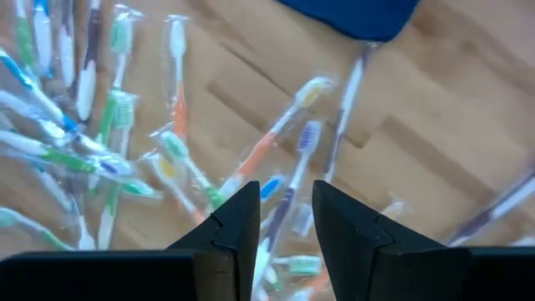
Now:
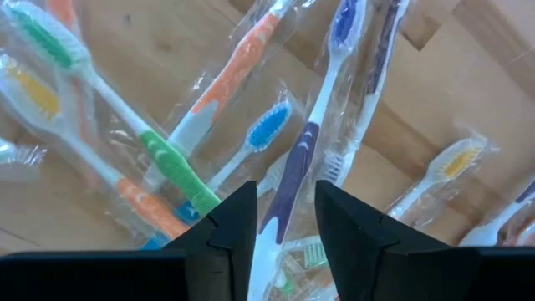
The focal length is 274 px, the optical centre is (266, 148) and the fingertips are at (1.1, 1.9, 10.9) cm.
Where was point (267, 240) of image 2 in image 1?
[260, 248]
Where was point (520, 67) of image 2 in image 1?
[433, 161]
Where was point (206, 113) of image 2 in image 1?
[237, 179]
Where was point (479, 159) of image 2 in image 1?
[399, 215]
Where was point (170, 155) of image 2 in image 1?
[218, 199]
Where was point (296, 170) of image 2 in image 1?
[278, 213]
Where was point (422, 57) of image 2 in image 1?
[362, 152]
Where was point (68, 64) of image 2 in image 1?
[179, 156]
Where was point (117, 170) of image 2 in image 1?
[193, 204]
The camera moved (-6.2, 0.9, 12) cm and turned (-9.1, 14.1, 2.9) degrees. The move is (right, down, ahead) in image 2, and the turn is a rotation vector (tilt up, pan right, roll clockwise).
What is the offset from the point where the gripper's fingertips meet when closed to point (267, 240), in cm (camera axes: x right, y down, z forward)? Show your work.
Same point in image 1: (260, 248)
Lens distortion: small
Corrected for the turn = (260, 248) rotated by (9.1, -14.1, -2.9) degrees = (197, 205)
Shift in x = 197 - 267 = -70 px
Pixels from centre = 197 - 266 = -69 px
Depth = (focal length * move right - pixels from centre * move ahead) / shift = (274 * (-6.2) - (-69) * 12) / (-70) = (-1698.8 - (-828)) / (-70) = -870.8 / (-70) = 12.4 cm
Right of the camera = (x - centre x) * depth / focal length = (267 - 266) * 12.4 / 274 = 0.0 cm
Down from the camera = (y - centre y) * depth / focal length = (240 - 148) * 12.4 / 274 = 4.2 cm
Offset = (right, down, depth) - fingertips = (0.0, 4.2, 12.4) - (1.1, 1.9, 10.9) = (-1.1, 2.3, 1.5) cm
Is that point where the fingertips would close? no
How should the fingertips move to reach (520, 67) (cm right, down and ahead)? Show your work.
Same point in image 1: (433, 161)
Lens distortion: small
Corrected for the turn = (433, 161) rotated by (9.1, -14.1, -2.9) degrees = (351, 112)
Shift in x = 351 - 520 = -169 px
Pixels from centre = 351 - 266 = 85 px
Depth = (focal length * move right - pixels from centre * move ahead) / shift = (274 * (-6.2) - 85 * 12) / (-169) = (-1698.8 - 1020) / (-169) = -2718.8 / (-169) = 16.1 cm
Right of the camera: about 15.2 cm
Down from the camera: about -4.8 cm
Offset = (right, down, depth) - fingertips = (15.2, -4.8, 16.1) - (1.1, 1.9, 10.9) = (14.1, -6.7, 5.2) cm
Is that point where the fingertips would close? no
